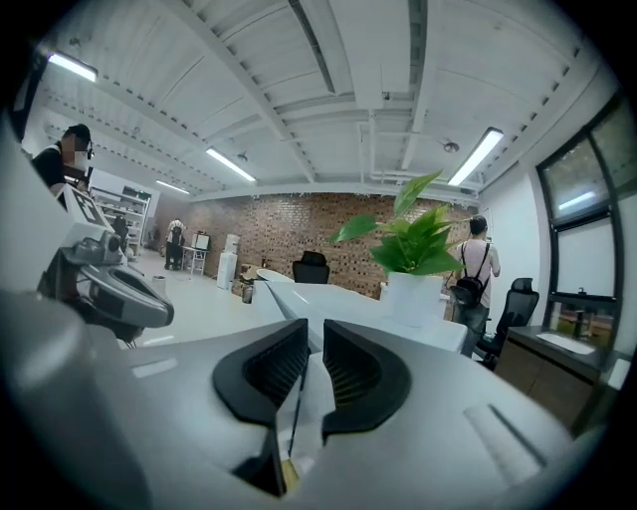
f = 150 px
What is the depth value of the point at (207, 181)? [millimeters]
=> 3824
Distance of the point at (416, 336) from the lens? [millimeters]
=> 172
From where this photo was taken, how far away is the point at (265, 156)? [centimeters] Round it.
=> 269
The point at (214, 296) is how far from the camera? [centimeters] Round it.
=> 256
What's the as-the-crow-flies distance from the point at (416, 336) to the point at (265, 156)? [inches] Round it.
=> 136
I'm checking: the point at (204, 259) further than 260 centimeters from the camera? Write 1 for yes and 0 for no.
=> 1
